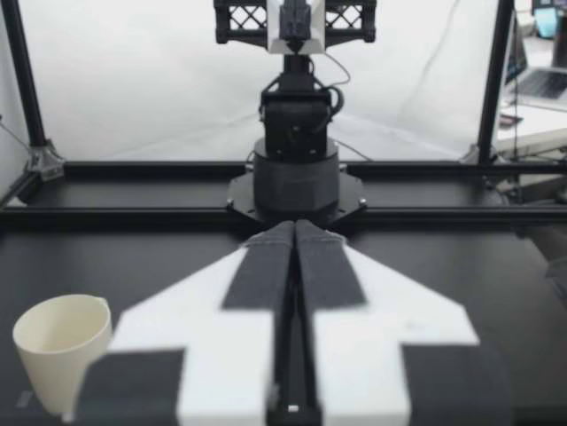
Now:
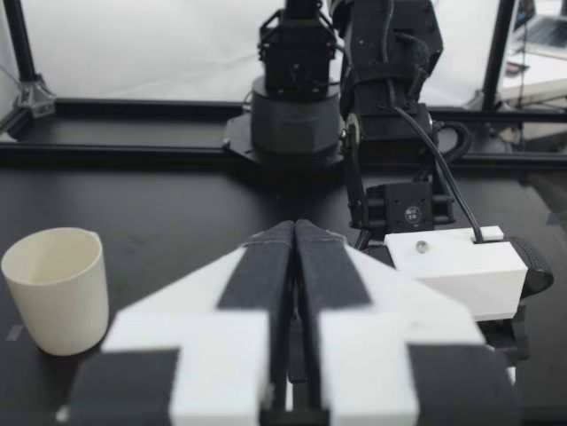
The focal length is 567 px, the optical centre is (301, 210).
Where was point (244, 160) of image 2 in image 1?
[247, 219]
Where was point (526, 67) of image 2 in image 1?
[520, 119]
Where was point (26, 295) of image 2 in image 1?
[37, 363]
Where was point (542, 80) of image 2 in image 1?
[536, 131]
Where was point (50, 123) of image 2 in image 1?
[59, 187]
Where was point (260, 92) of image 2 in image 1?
[260, 154]
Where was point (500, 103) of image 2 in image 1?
[496, 156]
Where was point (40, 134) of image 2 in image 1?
[49, 198]
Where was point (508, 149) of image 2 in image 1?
[505, 202]
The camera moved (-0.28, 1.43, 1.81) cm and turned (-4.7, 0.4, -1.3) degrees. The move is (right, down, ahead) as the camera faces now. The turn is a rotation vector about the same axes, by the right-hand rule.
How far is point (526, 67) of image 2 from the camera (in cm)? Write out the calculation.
Match in image 1: (520, 119)
Lens distortion: small
With the camera's turn undone = (520, 119) rotated by (4.7, -0.4, 1.3) degrees = (522, 76)
Shift in y = 76 - 67 = 9 px, too small to triangulate
Depth ≈ 111.1 cm
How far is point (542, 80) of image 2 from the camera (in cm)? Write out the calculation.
Match in image 1: (536, 131)
Lens distortion: small
With the camera's turn undone = (536, 131) rotated by (4.7, -0.4, 1.3) degrees = (537, 89)
Shift in y = 89 - 80 = 9 px, too small to triangulate
Depth ≈ 105.2 cm
